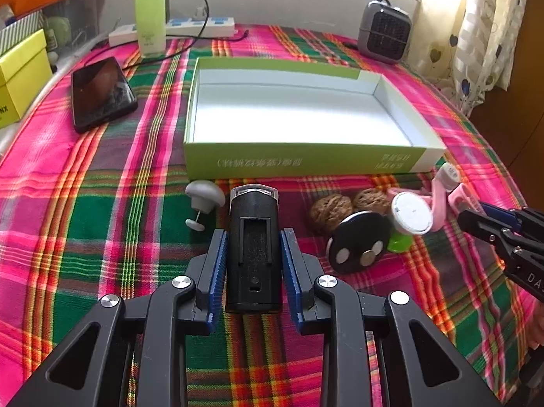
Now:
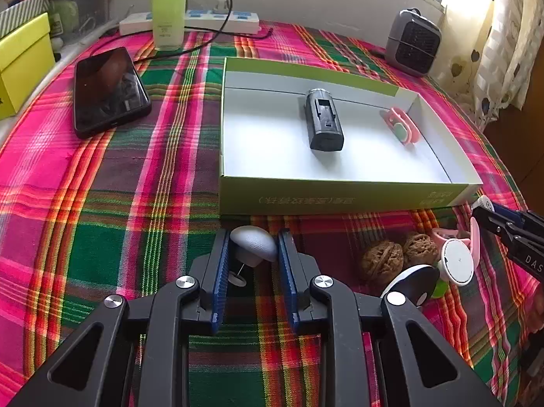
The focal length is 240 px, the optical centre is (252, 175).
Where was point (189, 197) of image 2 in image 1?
[166, 169]
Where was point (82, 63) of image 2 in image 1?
[77, 73]
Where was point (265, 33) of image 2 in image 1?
[241, 35]
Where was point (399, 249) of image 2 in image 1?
[347, 200]
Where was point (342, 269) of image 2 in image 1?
[294, 220]
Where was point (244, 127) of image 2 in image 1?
[214, 114]
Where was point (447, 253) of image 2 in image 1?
[399, 204]
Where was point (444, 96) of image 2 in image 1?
[420, 80]
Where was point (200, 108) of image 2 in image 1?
[178, 102]
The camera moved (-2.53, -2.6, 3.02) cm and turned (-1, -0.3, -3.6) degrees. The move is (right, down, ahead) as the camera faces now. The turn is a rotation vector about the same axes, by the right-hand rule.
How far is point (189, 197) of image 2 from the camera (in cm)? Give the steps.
In image 1: (166, 169)
Lens distortion: small
Without the rotation = (166, 169) rotated by (1, 0.3, 3.6) degrees = (168, 159)
Disparity in y = 159 - 197 = -38 px
Pixels from centre = 159 - 175 = -16 px
Depth = (focal length × move down - pixels from centre × move ahead) / disparity = (240 × (-2.6) - (-16) × 3.02) / (-38) = (-624 - (-48.32)) / (-38) = -575.68 / (-38) = 15.1 cm
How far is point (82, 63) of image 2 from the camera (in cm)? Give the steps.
In image 1: (77, 73)
Lens distortion: too large to triangulate
Depth by eye ≈ 22.4 cm
